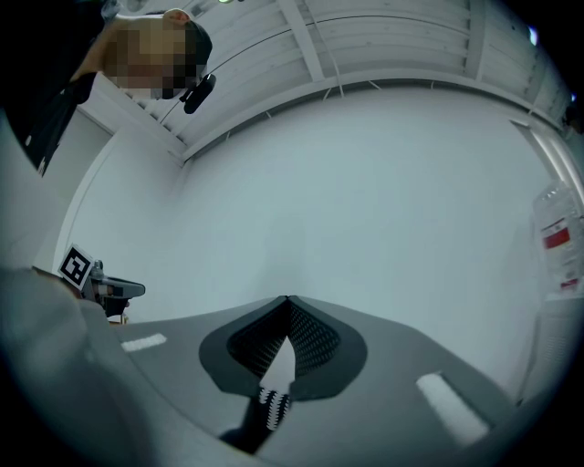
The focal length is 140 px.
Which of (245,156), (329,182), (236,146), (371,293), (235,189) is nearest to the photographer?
(371,293)

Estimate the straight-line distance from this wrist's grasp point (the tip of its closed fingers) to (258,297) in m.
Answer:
0.566

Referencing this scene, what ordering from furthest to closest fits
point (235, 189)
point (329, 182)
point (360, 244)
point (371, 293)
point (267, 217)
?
point (235, 189), point (267, 217), point (329, 182), point (360, 244), point (371, 293)

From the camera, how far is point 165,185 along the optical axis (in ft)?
4.286

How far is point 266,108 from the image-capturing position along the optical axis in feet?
3.545

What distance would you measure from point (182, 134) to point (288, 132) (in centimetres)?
156.3

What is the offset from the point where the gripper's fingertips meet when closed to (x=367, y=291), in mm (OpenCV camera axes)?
(286, 169, 341)

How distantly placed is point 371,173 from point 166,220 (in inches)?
75.44

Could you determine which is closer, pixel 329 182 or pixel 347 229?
pixel 347 229

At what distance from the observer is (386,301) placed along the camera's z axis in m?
0.408

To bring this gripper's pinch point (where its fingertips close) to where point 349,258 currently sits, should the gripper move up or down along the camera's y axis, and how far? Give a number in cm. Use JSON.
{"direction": "down", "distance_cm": 5.5}

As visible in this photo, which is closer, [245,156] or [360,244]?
[360,244]

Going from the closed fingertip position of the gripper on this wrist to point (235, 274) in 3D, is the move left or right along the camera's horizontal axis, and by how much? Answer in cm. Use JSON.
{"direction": "left", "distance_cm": 28.5}

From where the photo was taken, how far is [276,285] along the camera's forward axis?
23.01 inches

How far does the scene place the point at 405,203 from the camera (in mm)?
488

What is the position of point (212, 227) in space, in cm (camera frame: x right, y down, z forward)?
(-55.1, -2.4, 88.6)

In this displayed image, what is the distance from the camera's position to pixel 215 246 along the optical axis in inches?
31.83

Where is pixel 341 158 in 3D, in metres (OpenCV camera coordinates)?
(0.279, -0.403, 0.689)

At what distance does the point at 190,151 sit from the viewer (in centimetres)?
144.1

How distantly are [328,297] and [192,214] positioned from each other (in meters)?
1.224

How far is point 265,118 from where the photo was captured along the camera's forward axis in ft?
4.006

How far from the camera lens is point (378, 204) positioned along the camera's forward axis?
1.759 ft

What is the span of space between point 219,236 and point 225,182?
466 mm

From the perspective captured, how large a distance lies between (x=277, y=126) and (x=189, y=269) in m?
1.373

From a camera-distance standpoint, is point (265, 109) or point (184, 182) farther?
point (184, 182)

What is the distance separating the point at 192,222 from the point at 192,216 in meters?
0.065

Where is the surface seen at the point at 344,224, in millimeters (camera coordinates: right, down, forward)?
(227, -27, 568)
